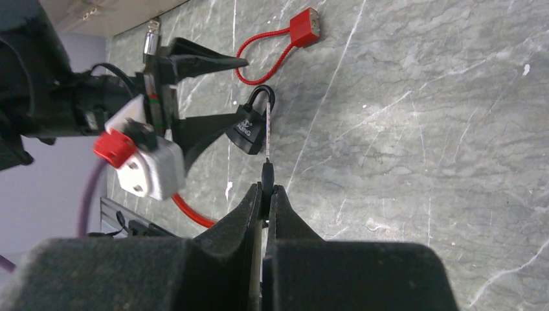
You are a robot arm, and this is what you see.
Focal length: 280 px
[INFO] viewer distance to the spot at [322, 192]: 333 mm
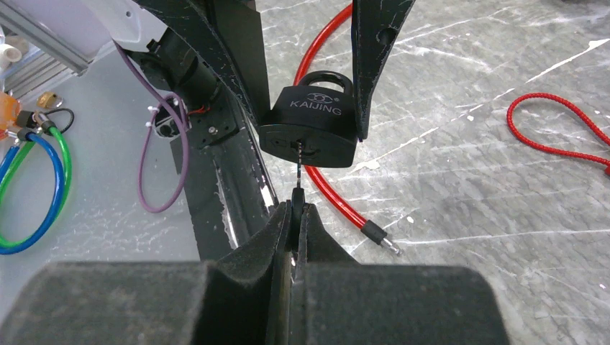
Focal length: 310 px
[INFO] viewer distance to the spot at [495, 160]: 343 mm
